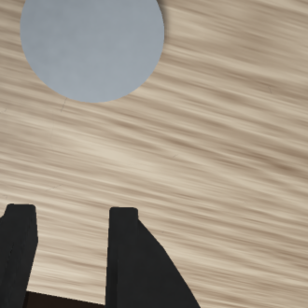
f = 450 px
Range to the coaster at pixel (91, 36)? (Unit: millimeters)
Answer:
265
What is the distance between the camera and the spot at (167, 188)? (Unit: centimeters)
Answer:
33.2
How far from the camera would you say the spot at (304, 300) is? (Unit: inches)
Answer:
15.9
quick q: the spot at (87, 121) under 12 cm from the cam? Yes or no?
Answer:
no
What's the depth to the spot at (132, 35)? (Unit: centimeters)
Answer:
26.7
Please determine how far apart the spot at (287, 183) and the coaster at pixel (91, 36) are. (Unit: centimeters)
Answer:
17.7
